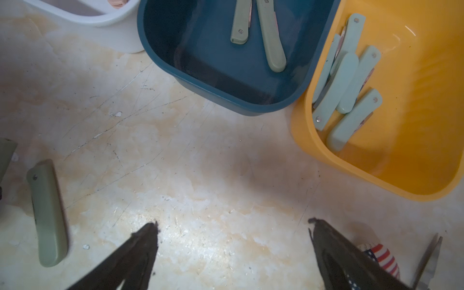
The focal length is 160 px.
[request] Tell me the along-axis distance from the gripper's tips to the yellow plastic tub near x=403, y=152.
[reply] 11.7 cm or so.
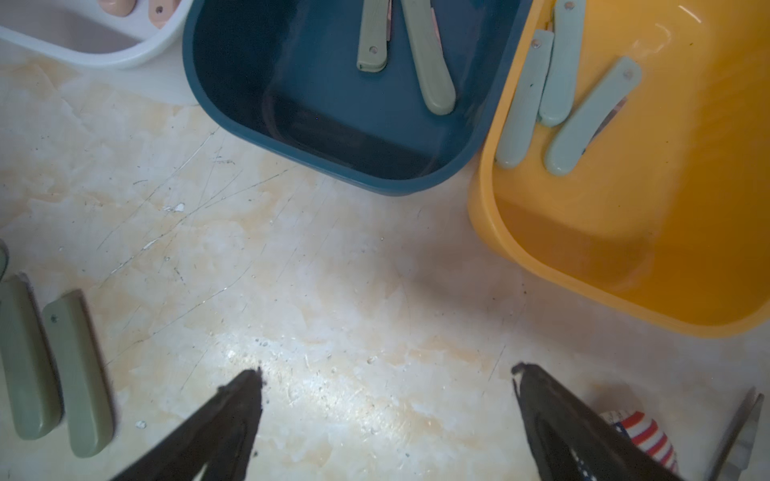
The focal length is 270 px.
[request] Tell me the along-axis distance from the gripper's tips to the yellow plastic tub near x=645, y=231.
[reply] 11.8 cm or so.
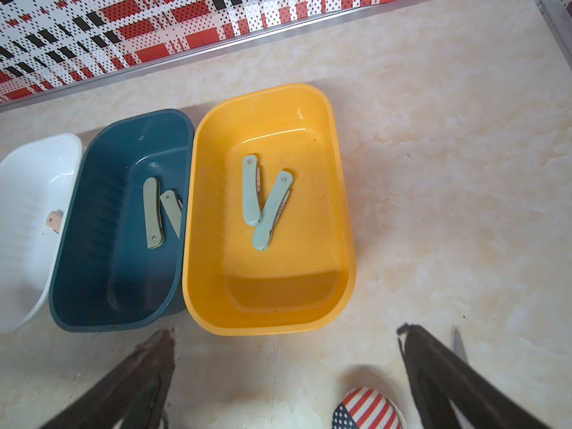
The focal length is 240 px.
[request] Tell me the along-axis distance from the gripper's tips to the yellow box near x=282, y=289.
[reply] 14.4 cm or so.
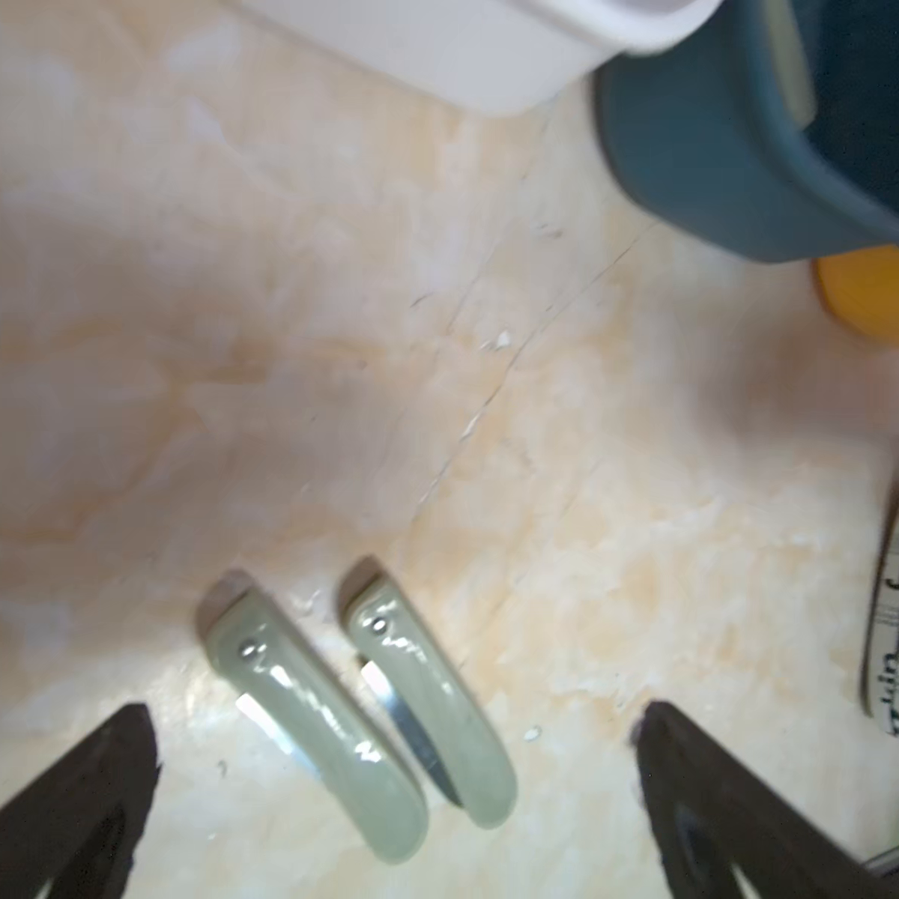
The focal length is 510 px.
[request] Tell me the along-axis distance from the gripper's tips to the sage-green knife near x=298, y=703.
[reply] 3.5 cm or so.
